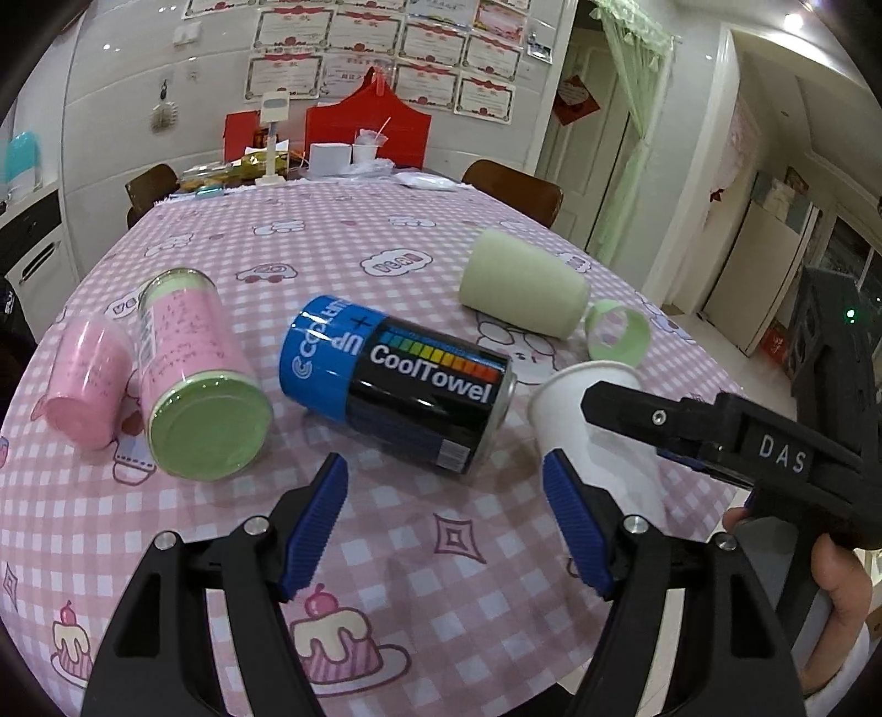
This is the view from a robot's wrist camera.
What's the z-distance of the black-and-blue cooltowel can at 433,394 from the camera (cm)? ~14.6 centimetres
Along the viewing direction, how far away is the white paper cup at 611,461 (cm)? ~13.6 centimetres
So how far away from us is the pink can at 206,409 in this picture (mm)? ~119 millimetres
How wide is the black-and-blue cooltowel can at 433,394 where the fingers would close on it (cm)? ~5.8 centimetres
